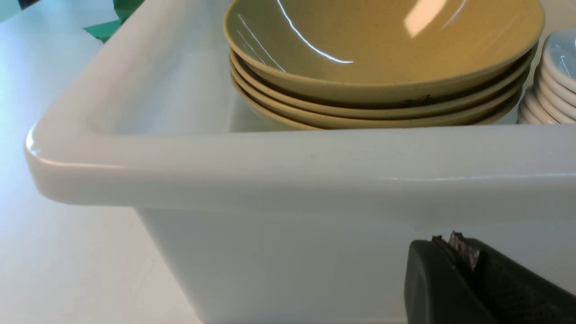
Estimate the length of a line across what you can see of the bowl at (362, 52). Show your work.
Physical size ≈ 17.3 cm
Opposite edges: (236, 52), (526, 52)
Size in the image = 526 - 236 = 290 px
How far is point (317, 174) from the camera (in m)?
0.128
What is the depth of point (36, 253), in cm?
30.2
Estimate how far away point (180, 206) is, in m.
0.138
